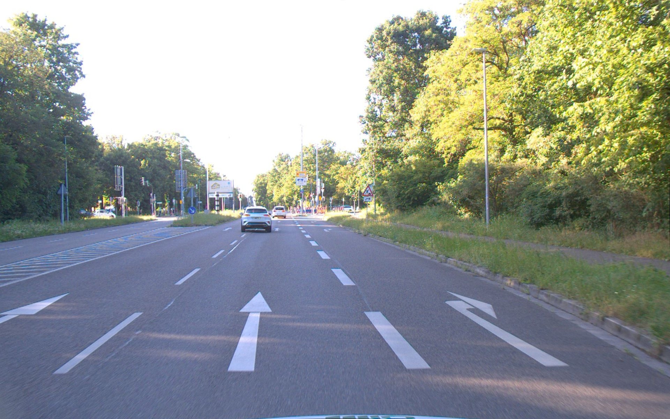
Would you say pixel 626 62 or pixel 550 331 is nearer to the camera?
pixel 550 331

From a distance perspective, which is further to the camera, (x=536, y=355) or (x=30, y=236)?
(x=30, y=236)

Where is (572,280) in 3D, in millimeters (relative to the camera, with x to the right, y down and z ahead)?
(3821, 1168, 9298)

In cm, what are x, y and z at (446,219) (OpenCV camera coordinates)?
(676, 78, 3603)

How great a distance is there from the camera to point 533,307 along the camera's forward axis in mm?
8943

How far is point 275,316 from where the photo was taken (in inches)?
314

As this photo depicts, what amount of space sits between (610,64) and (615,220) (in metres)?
5.61

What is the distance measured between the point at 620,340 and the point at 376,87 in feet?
175

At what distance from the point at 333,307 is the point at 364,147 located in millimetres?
60198

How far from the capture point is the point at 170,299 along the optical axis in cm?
948

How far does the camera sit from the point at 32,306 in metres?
8.90

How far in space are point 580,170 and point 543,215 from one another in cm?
455

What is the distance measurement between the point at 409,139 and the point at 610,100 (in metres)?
41.9

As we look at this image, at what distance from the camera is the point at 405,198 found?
166ft

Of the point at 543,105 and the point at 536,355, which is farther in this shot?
the point at 543,105

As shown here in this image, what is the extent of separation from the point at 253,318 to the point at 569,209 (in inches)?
651

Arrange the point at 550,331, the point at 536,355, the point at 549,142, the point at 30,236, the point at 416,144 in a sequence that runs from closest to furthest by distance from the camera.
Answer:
the point at 536,355 → the point at 550,331 → the point at 549,142 → the point at 30,236 → the point at 416,144

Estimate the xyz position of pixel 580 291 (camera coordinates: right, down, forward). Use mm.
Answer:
(3764, 1280, 8847)

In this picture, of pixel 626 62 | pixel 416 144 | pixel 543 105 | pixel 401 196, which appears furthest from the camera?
pixel 416 144

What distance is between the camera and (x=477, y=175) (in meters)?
28.7

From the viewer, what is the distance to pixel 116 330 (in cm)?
713

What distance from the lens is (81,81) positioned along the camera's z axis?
59748mm

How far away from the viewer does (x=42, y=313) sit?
325 inches
